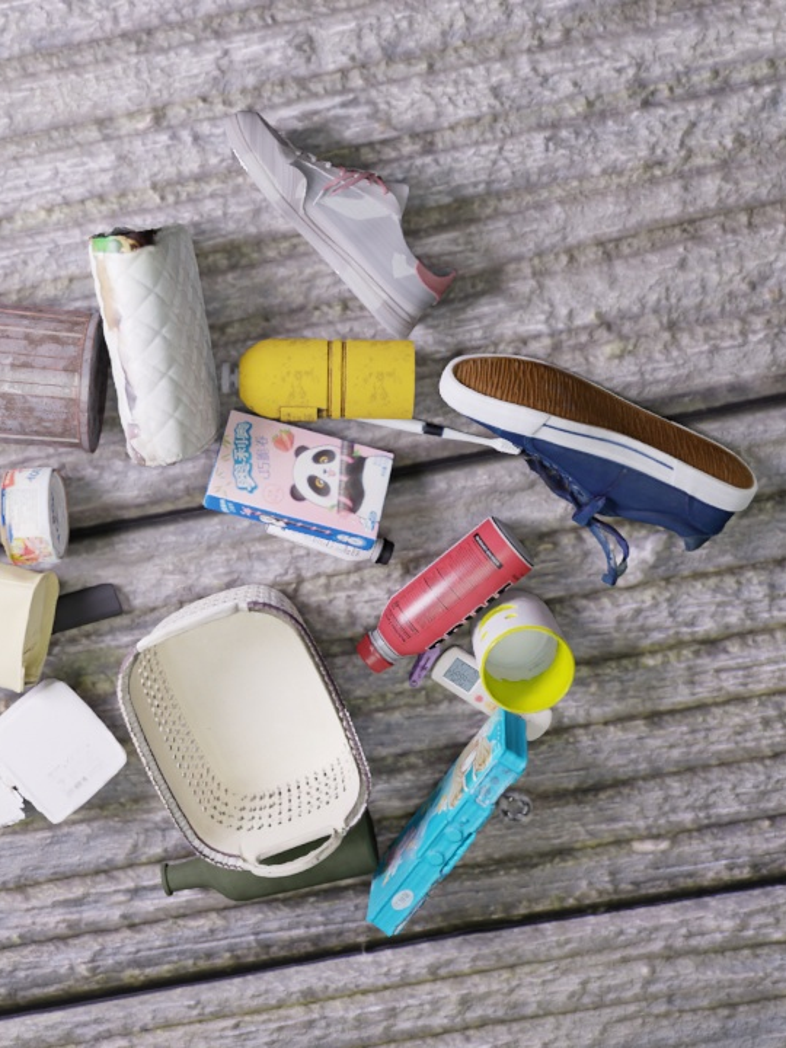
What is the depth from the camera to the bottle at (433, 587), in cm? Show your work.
Edges: (361, 660), (517, 539)
Real size across the line of sight ≈ 17.9 cm
Size in the image = √((517 − 361)² + (660 − 539)²) = 197 px
Focal length ≈ 1340 px
Depth = focal length × real size / size in the image = 1340 × 17.9 / 197 = 121.8 cm
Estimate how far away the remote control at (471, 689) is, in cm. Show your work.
Edges: (438, 658), (546, 732)
Real size across the line of sight ≈ 12.4 cm
Size in the image = √((546 − 438)² + (732 − 658)²) = 131 px
Depth = focal length × real size / size in the image = 1340 × 12.4 / 131 = 126.8 cm
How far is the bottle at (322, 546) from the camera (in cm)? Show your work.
Edges: (270, 534), (394, 549)
Real size across the line of sight ≈ 11.3 cm
Size in the image = √((394 − 270)² + (549 − 534)²) = 125 px
Depth = focal length × real size / size in the image = 1340 × 11.3 / 125 = 121.1 cm
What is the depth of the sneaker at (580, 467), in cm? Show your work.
Edges: (444, 370), (753, 497)
Real size across the line of sight ≈ 29.4 cm
Size in the image = √((753 − 444)² + (497 − 370)²) = 334 px
Depth = focal length × real size / size in the image = 1340 × 29.4 / 334 = 118.0 cm
